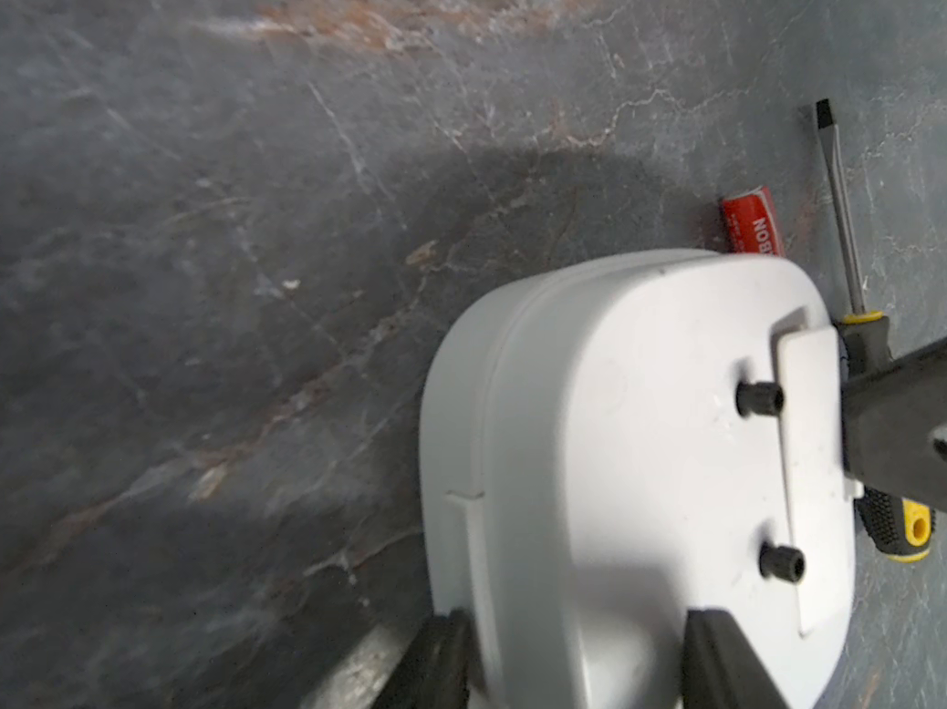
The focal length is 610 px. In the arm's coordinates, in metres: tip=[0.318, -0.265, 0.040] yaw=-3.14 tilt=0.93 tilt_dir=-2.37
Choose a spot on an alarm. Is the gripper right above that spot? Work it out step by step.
Alarm: at (611, 437)
Spot straight below the gripper: (566, 652)
Gap right in the picture ≈ -0.001 m
Gap up in the picture ≈ 0.031 m
Picture right, in the arm's axes = (cos(yaw), sin(yaw)) = (cos(-3.14), sin(-3.14)) = (-1.000, -0.002)
Picture up, in the arm's axes = (-sin(yaw), cos(yaw)) = (0.002, -1.000)
Move = gap right × picture right + gap up × picture up = -0.001 × (-1.000, -0.002) + 0.031 × (0.002, -1.000) = (0.001, -0.031) m
Target = tip + move = (0.318, -0.265) + (0.001, -0.031) = (0.319, -0.296) m
Distance to move = √(0.001² + (-0.031)²) = 0.031 m
Lined up (within 0.02 m)? 0.031 ≥ 0.02, so no
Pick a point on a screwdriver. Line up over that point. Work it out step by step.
Screwdriver: at (840, 201)
Spot straight below the gripper: (566, 652)
Gap right in the picture ≈ 0.154 m
Gap up in the picture ≈ 0.101 m
Picture right, in the arm's axes = (cos(yaw), sin(yaw)) = (cos(-3.14), sin(-3.14)) = (-1.000, -0.002)
Picture up, in the arm's axes = (-sin(yaw), cos(yaw)) = (0.002, -1.000)
Move = gap right × picture right + gap up × picture up = 0.154 × (-1.000, -0.002) + 0.101 × (0.002, -1.000) = (-0.154, -0.101) m
Target = tip + move = (0.318, -0.265) + (-0.154, -0.101) = (0.164, -0.366) m
Distance to move = √((-0.154)² + (-0.101)²) = 0.184 m
Lined up before the move (within 0.02 m)? 0.184 ≥ 0.02, so no
